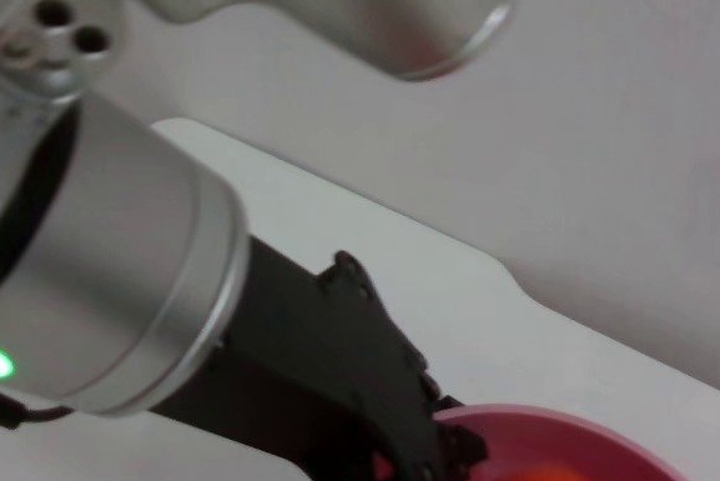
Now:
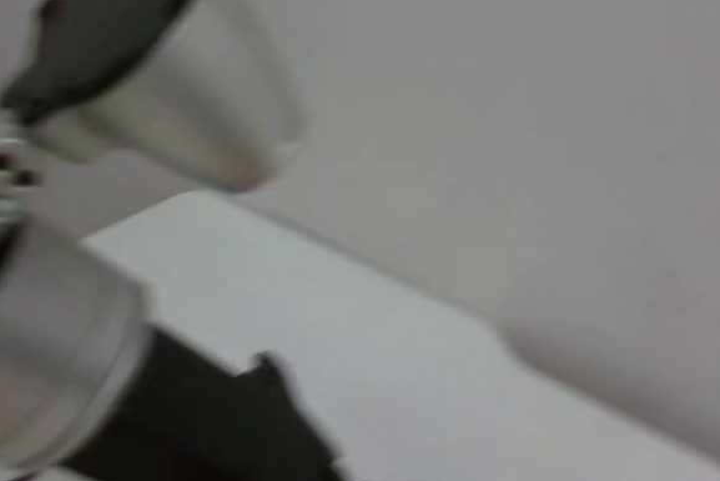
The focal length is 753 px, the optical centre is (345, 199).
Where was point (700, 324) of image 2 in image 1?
[709, 268]
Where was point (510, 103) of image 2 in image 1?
[521, 29]
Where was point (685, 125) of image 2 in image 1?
[714, 56]
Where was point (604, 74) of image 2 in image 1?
out of view
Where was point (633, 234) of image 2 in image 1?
[645, 173]
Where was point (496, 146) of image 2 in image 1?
[501, 77]
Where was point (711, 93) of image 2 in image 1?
out of view
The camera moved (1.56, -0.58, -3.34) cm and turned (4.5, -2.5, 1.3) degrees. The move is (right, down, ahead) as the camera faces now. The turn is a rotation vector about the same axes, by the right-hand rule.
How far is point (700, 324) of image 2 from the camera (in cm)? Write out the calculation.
Match in image 1: (709, 268)
Lens distortion: small
With the camera's turn undone = (709, 268) rotated by (-4.5, 2.5, -1.3) degrees = (757, 321)
Shift in x = 757 - 700 = 57 px
Pixels from centre = 757 - 345 = 412 px
Depth = (focal length * move right - pixels from centre * move ahead) / shift = (753 * 1.56 - 412 * (-3.34)) / 57 = (1174.68 - (-1376.08)) / 57 = 2550.76 / 57 = 44.8 cm
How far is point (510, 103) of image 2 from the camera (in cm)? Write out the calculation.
Match in image 1: (521, 29)
Lens distortion: small
With the camera's turn undone = (521, 29) rotated by (-4.5, 2.5, -1.3) degrees = (550, 84)
Shift in x = 550 - 510 = 40 px
Pixels from centre = 550 - 345 = 205 px
Depth = (focal length * move right - pixels from centre * move ahead) / shift = (753 * 1.56 - 205 * (-3.34)) / 40 = (1174.68 - (-684.7)) / 40 = 1859.38 / 40 = 46.5 cm
